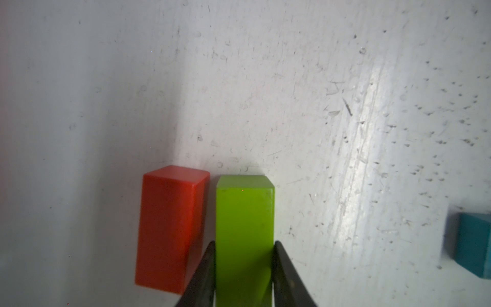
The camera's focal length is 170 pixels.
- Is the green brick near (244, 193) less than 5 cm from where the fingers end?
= yes
